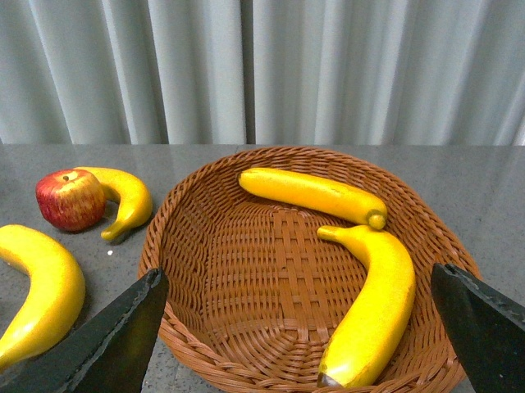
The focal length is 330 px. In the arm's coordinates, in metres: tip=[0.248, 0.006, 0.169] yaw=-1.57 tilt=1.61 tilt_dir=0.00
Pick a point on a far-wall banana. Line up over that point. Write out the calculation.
Far-wall banana: at (311, 195)
Going straight down, the gripper lands: below the picture
Error right in the picture ~ 0.046 m
Error up in the picture ~ 0.262 m
Picture right, in the arm's axes = (cos(yaw), sin(yaw)) = (cos(-1.57), sin(-1.57)) = (0.001, -1.000)
Picture up, in the arm's axes = (-sin(yaw), cos(yaw)) = (1.000, 0.001)
Move = error right * picture right + error up * picture up = 0.046 * (0.001, -1.000) + 0.262 * (1.000, 0.001) = (0.262, -0.046) m
Goal = tip + move = (0.248, 0.006) + (0.262, -0.046) = (0.510, -0.040) m
Distance to move = sqrt(0.262**2 + (-0.046)**2) = 0.266 m
Lined up before the move (within 0.02 m)? 0.266 >= 0.02, so no
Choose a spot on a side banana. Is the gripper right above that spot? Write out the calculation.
Side banana: at (374, 306)
Going straight down, the gripper lands: below the picture
Error right in the picture ~ 0.071 m
Error up in the picture ~ 0.094 m
Picture right, in the arm's axes = (cos(yaw), sin(yaw)) = (cos(-1.57), sin(-1.57)) = (0.001, -1.000)
Picture up, in the arm's axes = (-sin(yaw), cos(yaw)) = (1.000, 0.001)
Move = error right * picture right + error up * picture up = 0.071 * (0.001, -1.000) + 0.094 * (1.000, 0.001) = (0.094, -0.071) m
Goal = tip + move = (0.248, 0.006) + (0.094, -0.071) = (0.342, -0.065) m
Distance to move = sqrt(0.094**2 + (-0.071)**2) = 0.118 m
Lined up (within 0.02 m)? 0.118 >= 0.02, so no
